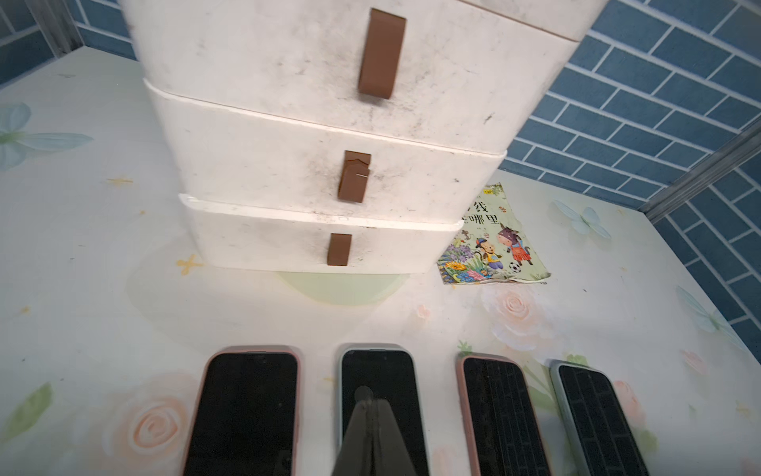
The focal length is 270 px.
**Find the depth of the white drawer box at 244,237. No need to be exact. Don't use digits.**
ten inches

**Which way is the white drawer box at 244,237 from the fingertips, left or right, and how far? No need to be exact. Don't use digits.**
five inches to the left

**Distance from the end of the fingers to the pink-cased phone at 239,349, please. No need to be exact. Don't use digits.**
seven inches

